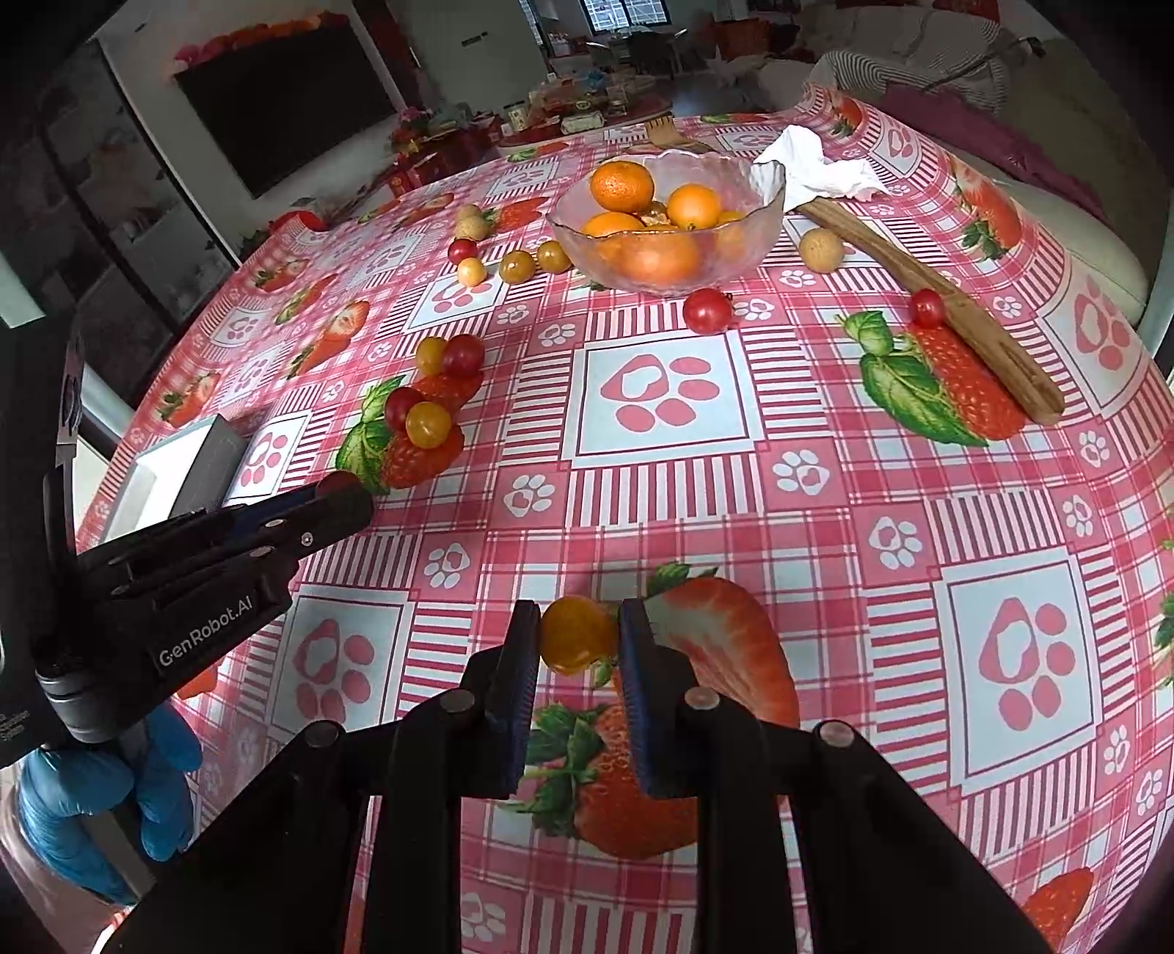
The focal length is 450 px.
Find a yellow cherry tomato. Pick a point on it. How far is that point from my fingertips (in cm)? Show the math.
Where the fingertips would meet: at (578, 626), depth: about 12.9 cm
Yellow cherry tomato: at (425, 425), depth: about 18.7 cm
Ahead = object depth - fingertip depth = 18.7 - 12.9 = 5.8 cm
Right of the fingertips: about -6.6 cm
Down from the fingertips: about -6.9 cm
Distance = sqrt(ahead^2 + right^2 + down^2) = sqrt(5.8^2 + (-6.6)^2 + (-6.9)^2) = 11.2 cm
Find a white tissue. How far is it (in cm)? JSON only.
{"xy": [813, 177], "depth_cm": 21.0}
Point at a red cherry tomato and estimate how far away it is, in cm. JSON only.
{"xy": [706, 312], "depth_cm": 17.3}
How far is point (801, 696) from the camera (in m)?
0.105
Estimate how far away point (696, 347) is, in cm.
18.4
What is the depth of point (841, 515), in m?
0.127
